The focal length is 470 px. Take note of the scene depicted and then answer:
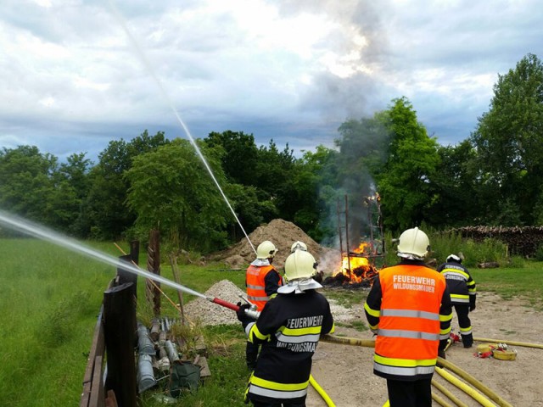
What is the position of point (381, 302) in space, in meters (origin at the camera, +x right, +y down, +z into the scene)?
(1.07, 0.96, 4.63)

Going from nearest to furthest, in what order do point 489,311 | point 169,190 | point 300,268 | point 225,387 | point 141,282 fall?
point 300,268 → point 225,387 → point 489,311 → point 141,282 → point 169,190

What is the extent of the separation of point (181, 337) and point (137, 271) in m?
1.36

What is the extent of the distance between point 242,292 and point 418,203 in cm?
2725

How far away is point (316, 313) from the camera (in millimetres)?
4340

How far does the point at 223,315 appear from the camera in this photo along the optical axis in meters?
10.8

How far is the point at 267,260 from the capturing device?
7.05 meters

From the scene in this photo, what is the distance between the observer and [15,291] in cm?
1132

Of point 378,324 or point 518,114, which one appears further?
point 518,114

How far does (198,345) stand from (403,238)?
163 inches

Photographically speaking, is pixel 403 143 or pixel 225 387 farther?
pixel 403 143

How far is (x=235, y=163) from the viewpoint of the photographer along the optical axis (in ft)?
140

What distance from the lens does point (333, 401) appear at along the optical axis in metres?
6.33

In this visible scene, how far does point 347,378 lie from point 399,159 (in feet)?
107

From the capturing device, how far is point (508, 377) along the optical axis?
6973mm

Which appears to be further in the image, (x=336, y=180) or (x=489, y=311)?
(x=336, y=180)

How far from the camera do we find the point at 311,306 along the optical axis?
4.33 meters

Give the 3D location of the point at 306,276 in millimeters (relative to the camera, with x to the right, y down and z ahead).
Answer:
(329, 685, 4430)

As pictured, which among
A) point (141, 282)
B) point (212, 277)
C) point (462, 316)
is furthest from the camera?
point (212, 277)

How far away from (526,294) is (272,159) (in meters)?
35.0

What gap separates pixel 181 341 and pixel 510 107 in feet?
111

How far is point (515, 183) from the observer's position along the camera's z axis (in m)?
35.9

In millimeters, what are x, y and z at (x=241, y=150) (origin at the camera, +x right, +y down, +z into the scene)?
(-2691, -4738, 42406)
